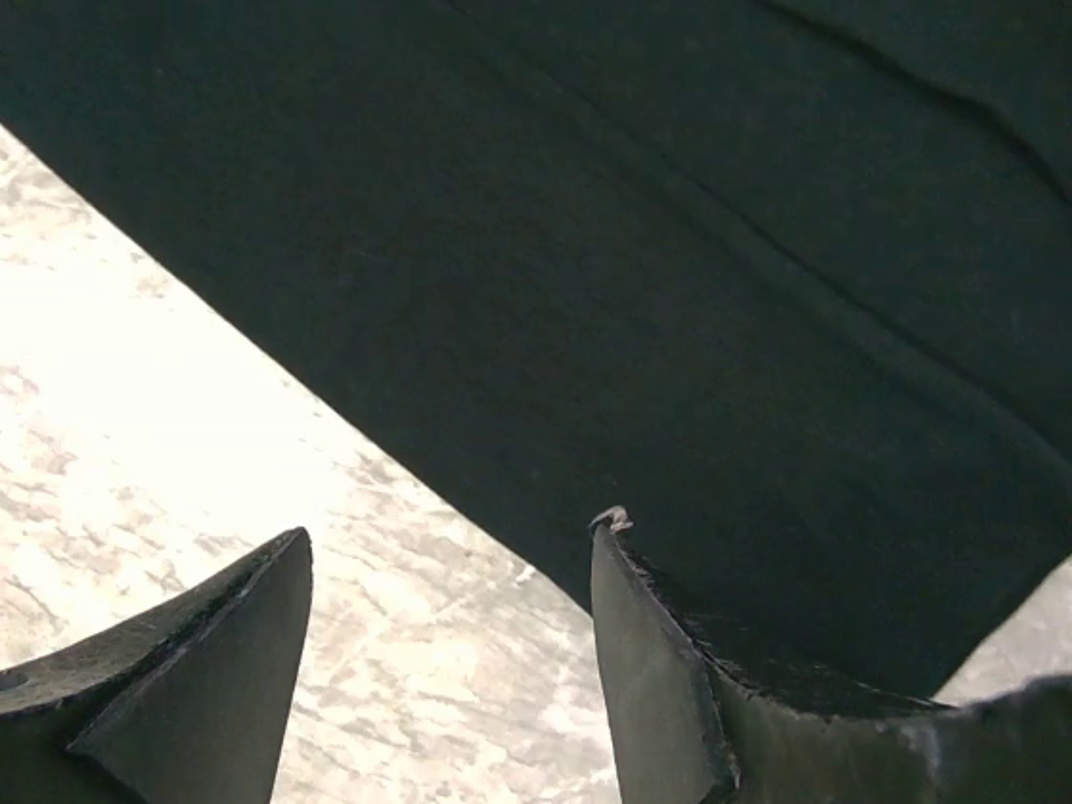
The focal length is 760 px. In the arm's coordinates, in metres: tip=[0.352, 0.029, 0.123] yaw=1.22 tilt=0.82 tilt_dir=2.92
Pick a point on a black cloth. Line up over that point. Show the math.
Black cloth: pixel (713, 267)
Going straight down, the gripper lands at: (509, 488)
Gap right in the picture ≈ 0.066 m
Gap up in the picture ≈ 0.073 m
Picture right, in the arm's axes = (cos(yaw), sin(yaw)) = (cos(1.22), sin(1.22)) = (0.344, 0.939)
Picture up, in the arm's axes = (-sin(yaw), cos(yaw)) = (-0.939, 0.344)
Move = gap right * picture right + gap up * picture up = 0.066 * (0.344, 0.939) + 0.073 * (-0.939, 0.344) = (-0.046, 0.087) m
Target = tip + move = (0.352, 0.029) + (-0.046, 0.087) = (0.306, 0.116) m
Length of the move = sqrt((-0.046)^2 + 0.087^2) = 0.098 m
Lined up to begin with (within 0.02 m)? 0.098 >= 0.02, so no
